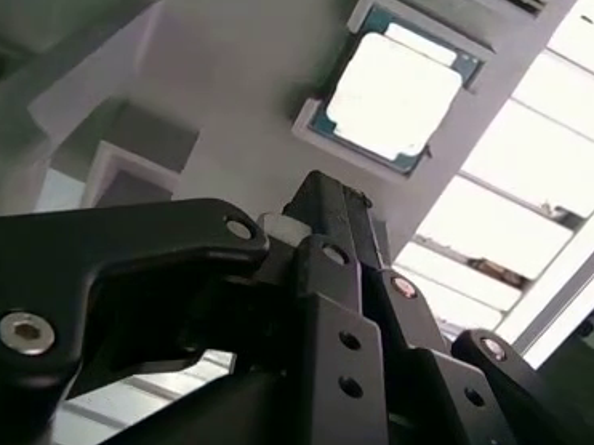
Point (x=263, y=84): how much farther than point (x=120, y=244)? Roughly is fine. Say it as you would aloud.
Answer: seventeen centimetres
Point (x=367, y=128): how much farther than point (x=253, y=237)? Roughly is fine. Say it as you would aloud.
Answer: fourteen centimetres
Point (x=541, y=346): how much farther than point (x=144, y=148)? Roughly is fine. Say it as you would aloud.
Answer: eight centimetres
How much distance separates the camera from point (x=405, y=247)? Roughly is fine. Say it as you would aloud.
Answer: thirty-one centimetres
